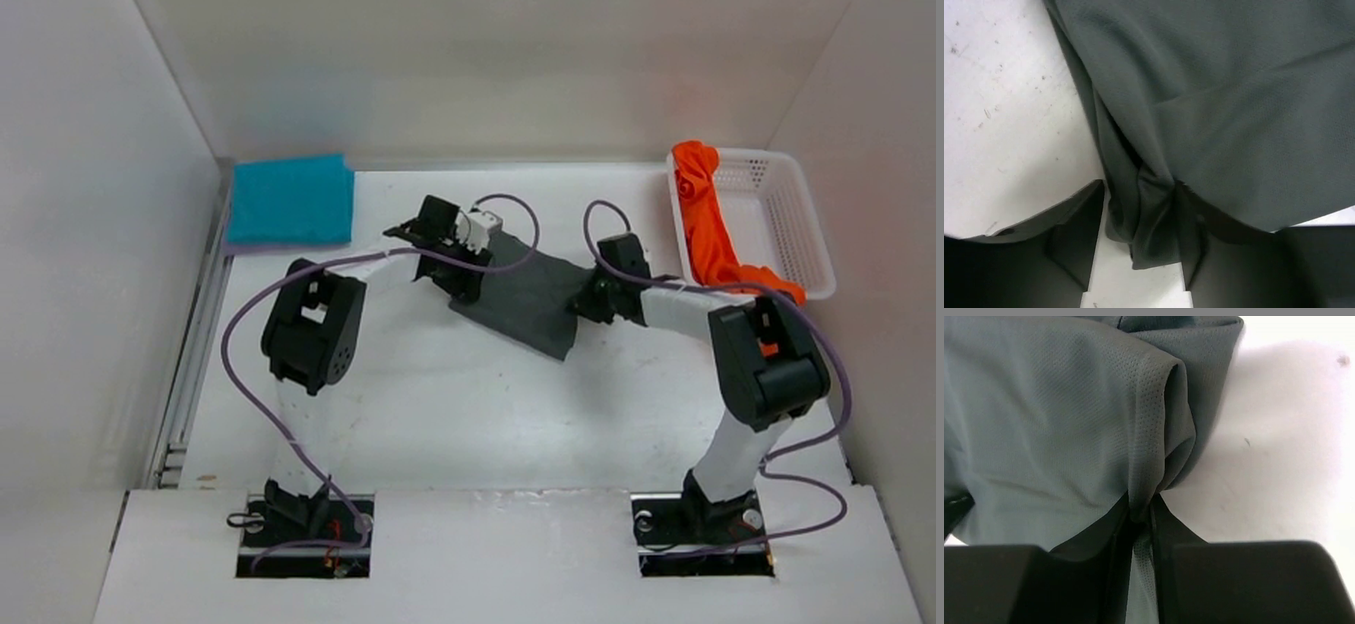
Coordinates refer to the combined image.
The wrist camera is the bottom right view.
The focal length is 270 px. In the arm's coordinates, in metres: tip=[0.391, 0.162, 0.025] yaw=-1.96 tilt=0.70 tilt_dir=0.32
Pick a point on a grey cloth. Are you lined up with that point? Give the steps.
Grey cloth: pixel (1046, 423)
Where the gripper would land if it went straight down: (1142, 494)
Error right in the image ~ -0.053 m
Error up in the image ~ 0.038 m
Image right, in the arm's axes = (cos(yaw), sin(yaw)) = (cos(-1.96), sin(-1.96)) = (-0.379, -0.925)
Image up, in the arm's axes = (-sin(yaw), cos(yaw)) = (0.925, -0.379)
Move = error right * image right + error up * image up = -0.053 * (-0.379, -0.925) + 0.038 * (0.925, -0.379) = (0.055, 0.035) m
Goal = tip + move = (0.391, 0.162) + (0.055, 0.035) = (0.446, 0.197) m
Distance to move = sqrt(0.055**2 + 0.035**2) = 0.065 m
Lined up (within 0.02 m)? 0.065 >= 0.02, so no
